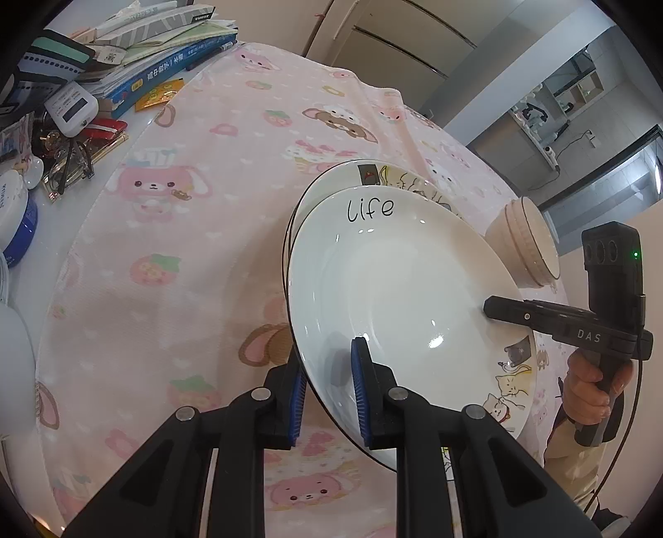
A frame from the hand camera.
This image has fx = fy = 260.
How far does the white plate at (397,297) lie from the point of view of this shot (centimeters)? About 16.8 cm
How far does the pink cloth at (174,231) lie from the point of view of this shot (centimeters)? About 14.6 cm
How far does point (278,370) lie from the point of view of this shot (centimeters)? About 9.2 cm
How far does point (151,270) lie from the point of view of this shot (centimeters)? About 13.1 cm
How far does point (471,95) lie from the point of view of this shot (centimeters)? About 99.1 cm
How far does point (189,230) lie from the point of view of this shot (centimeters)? About 15.1 cm
